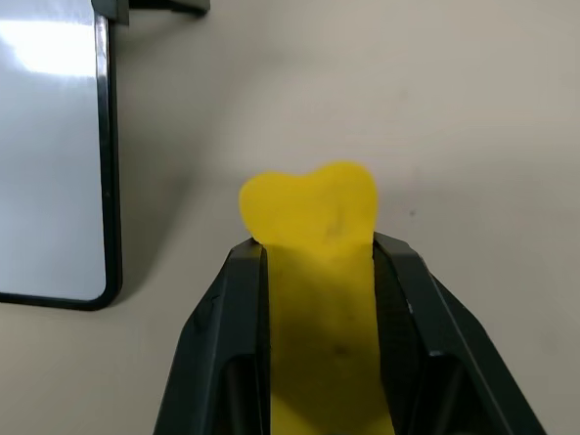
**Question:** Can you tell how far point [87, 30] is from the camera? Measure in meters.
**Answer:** 0.090m

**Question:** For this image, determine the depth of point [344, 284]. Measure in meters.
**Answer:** 0.088m

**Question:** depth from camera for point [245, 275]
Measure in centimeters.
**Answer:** 7.6cm

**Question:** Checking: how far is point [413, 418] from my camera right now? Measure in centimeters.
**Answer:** 6.8cm

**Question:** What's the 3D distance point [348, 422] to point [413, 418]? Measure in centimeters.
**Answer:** 2.0cm

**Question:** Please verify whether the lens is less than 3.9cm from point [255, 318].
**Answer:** Nope

